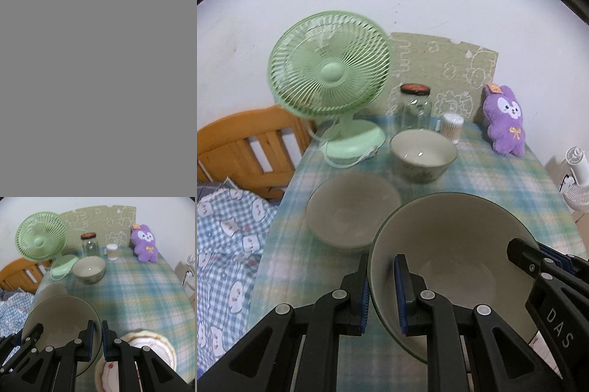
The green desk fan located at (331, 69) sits 22 cm from the camera.
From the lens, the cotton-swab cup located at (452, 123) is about 42 cm away.
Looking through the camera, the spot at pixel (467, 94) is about 48 cm away.
